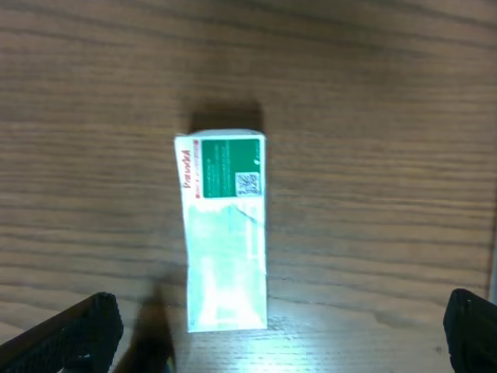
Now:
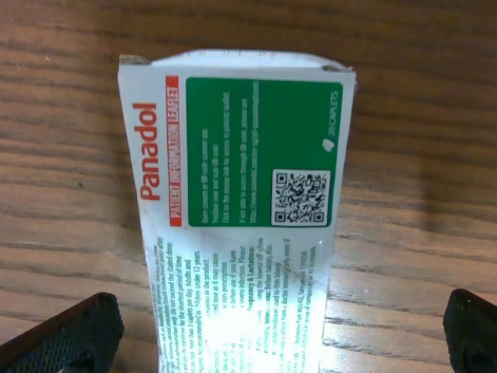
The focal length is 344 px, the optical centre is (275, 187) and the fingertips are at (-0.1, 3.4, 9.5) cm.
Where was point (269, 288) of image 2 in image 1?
[237, 224]
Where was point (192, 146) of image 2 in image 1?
[204, 165]
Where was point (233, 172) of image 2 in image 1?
[220, 175]
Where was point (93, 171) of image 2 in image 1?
[151, 189]
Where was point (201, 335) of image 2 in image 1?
[209, 249]
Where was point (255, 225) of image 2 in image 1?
[230, 196]
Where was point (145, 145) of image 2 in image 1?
[185, 166]
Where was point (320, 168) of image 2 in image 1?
[254, 171]
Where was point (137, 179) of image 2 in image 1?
[181, 179]
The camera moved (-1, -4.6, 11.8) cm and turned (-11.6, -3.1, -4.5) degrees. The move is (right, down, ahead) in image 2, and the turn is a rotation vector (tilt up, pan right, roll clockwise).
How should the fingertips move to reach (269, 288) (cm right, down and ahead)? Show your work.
In image 1: (237, 224)
Lens distortion: small
With the camera's turn undone = (237, 224) rotated by (11.6, 3.1, 4.5) degrees = (256, 152)
Disparity in y = 152 − 288 = -136 px
Pixels from centre = 152 − 187 = -35 px
Depth = (focal length × move down − pixels from centre × move ahead) / disparity = (344 × (-4.6) − (-35) × 11.8) / (-136) = (-1582.4 − (-413)) / (-136) = -1169.4 / (-136) = 8.6 cm
Right of the camera = (x − centre x) × depth / focal length = (269 − 275) × 8.6 / 344 = -0.1 cm
Down from the camera = (y − centre y) × depth / focal length = (288 − 187) × 8.6 / 344 = 2.5 cm
From the fingertips = (right, down, depth) − fingertips = (-0.1, 2.5, 8.6) − (-0.1, 3.4, 9.5) = (0.0, -0.9, -0.9) cm
Would closing now pinch that exact spot? maybe
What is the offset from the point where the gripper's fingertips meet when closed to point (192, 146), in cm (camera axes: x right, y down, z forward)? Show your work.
In image 1: (204, 165)
Lens distortion: small
With the camera's turn undone = (204, 165) rotated by (11.6, 3.1, 4.5) degrees = (226, 89)
Disparity in y = 89 − 146 = -57 px
Pixels from centre = 89 − 187 = -98 px
Depth = (focal length × move down − pixels from centre × move ahead) / disparity = (344 × (-4.6) − (-98) × 11.8) / (-57) = (-1582.4 − (-1156.4)) / (-57) = -426 / (-57) = 7.5 cm
Right of the camera = (x − centre x) × depth / focal length = (192 − 275) × 7.5 / 344 = -1.8 cm
Down from the camera = (y − centre y) × depth / focal length = (146 − 187) × 7.5 / 344 = -0.9 cm
From the fingertips = (right, down, depth) − fingertips = (-1.8, -0.9, 7.5) − (-0.1, 3.4, 9.5) = (-1.7, -4.3, -2.0) cm
Would closing now pinch that exact spot? no
